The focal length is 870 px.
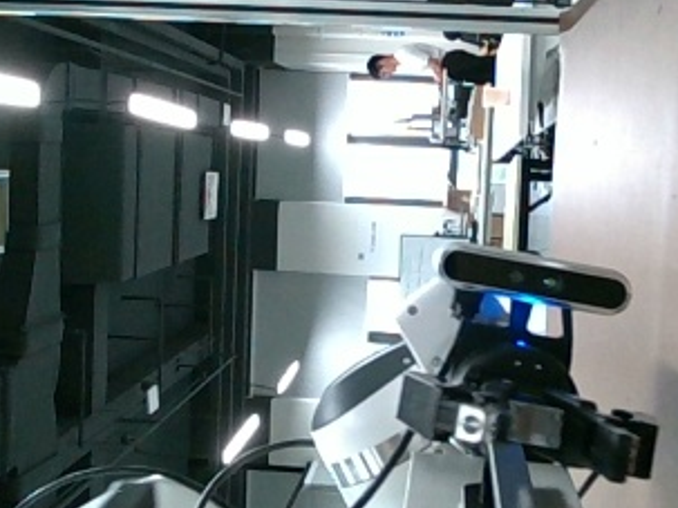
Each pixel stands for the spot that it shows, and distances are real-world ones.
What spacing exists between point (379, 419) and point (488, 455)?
0.553ft

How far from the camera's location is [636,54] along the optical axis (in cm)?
80.7

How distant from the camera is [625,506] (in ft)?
2.556

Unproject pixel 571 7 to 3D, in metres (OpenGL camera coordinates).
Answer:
(0.338, 0.357, -1.219)

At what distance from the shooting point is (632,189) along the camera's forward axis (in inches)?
31.77

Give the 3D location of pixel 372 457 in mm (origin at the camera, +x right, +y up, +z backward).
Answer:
(21, -123, -534)

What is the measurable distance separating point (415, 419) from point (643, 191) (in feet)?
1.361

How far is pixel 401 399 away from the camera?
47.2 centimetres

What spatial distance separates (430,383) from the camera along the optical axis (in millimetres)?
448

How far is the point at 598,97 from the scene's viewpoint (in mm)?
1021

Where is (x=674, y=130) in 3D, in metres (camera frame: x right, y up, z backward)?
(0.265, 0.097, -0.660)

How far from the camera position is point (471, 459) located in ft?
1.393

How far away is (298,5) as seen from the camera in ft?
4.455

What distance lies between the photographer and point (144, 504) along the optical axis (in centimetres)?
15.3
